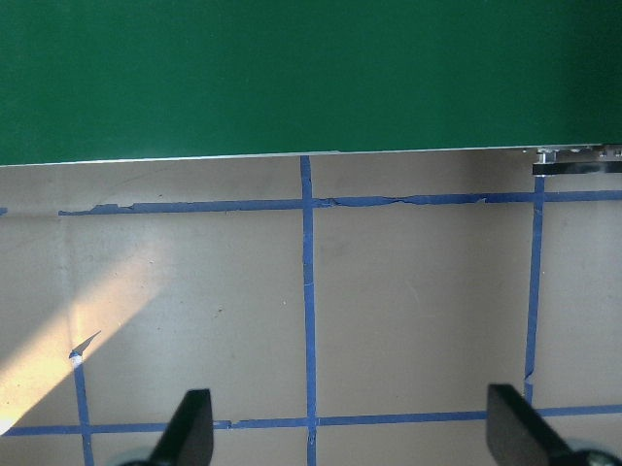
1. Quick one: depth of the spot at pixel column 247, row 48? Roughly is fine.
It's about 14 in away.
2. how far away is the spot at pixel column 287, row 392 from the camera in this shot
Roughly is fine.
The depth is 19 in.
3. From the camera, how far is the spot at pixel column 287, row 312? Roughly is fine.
About 19 in from the camera.
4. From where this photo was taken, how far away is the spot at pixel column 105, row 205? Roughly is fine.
Roughly 18 in.
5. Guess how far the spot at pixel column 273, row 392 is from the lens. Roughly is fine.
Approximately 19 in.
